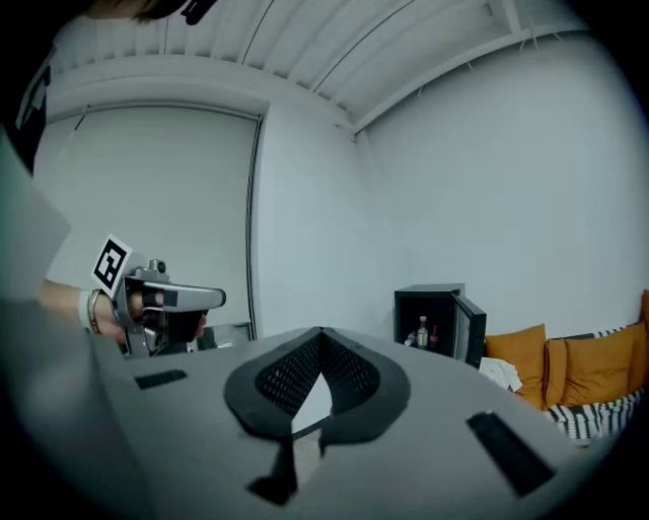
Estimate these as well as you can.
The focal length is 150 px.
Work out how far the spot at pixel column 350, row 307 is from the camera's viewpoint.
About 1.126 m
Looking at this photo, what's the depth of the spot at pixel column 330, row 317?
About 1.008 m
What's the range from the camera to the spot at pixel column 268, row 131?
About 0.914 m
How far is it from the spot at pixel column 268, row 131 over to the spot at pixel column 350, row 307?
About 1.464 m
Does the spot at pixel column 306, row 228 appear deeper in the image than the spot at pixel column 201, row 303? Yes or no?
Yes
